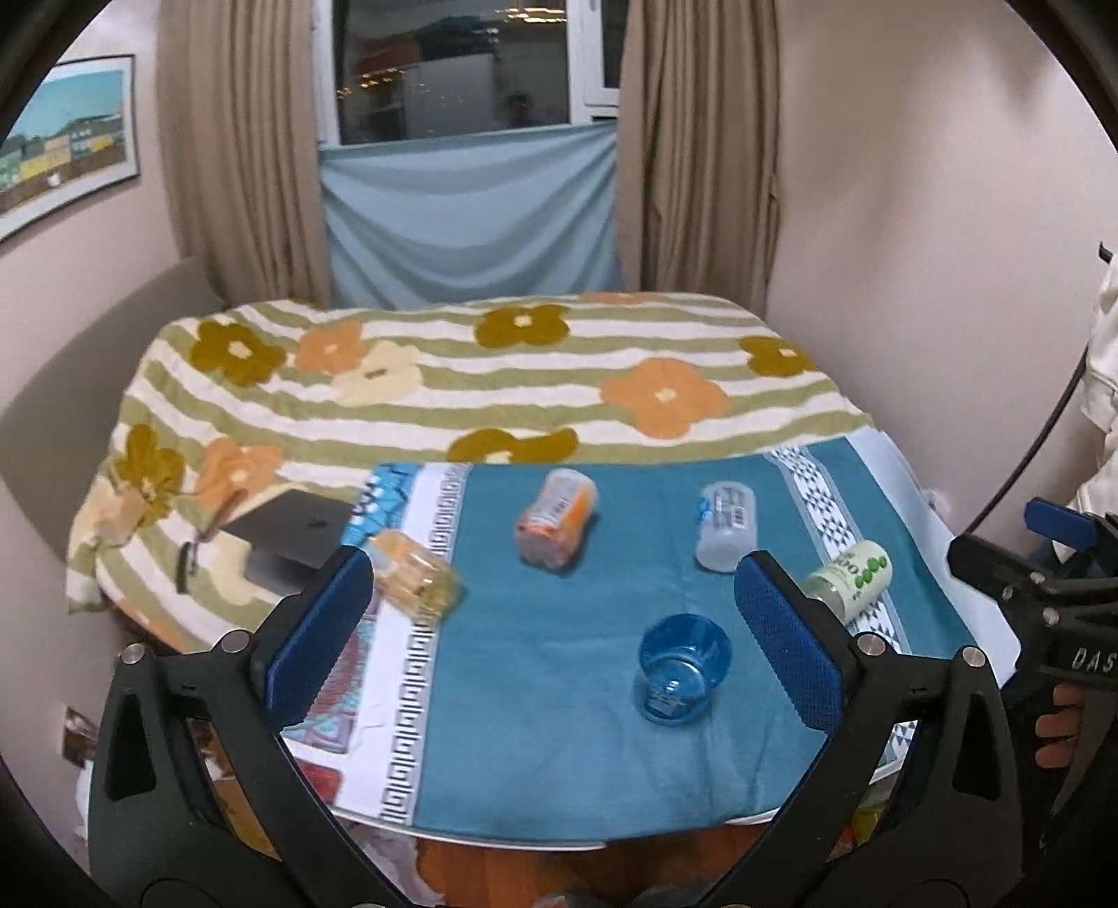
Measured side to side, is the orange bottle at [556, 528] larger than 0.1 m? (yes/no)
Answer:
No
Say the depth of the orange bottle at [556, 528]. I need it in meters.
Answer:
0.376 m
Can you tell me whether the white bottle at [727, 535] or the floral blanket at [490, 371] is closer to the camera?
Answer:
The white bottle
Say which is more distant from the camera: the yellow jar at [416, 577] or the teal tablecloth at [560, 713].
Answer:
The yellow jar
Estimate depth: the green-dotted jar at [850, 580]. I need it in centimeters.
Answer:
29.5 cm
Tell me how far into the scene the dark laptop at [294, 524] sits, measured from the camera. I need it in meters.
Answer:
0.595 m
